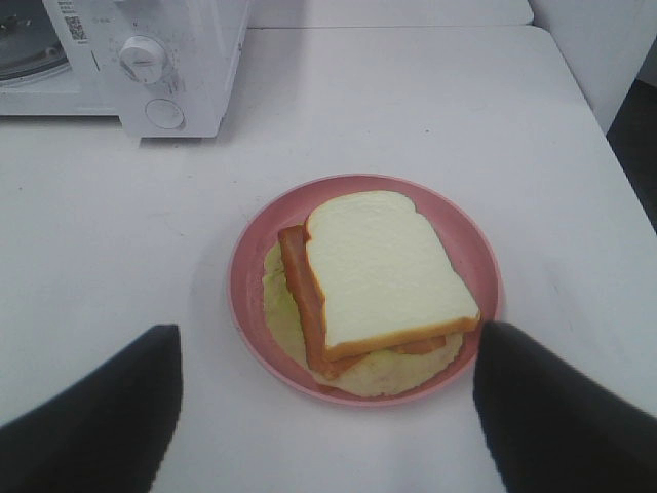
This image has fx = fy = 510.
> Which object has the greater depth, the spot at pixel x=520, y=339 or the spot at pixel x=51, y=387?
The spot at pixel x=51, y=387
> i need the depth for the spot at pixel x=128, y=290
0.425 m
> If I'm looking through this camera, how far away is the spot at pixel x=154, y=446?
0.103 m
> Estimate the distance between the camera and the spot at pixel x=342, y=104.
0.586 m
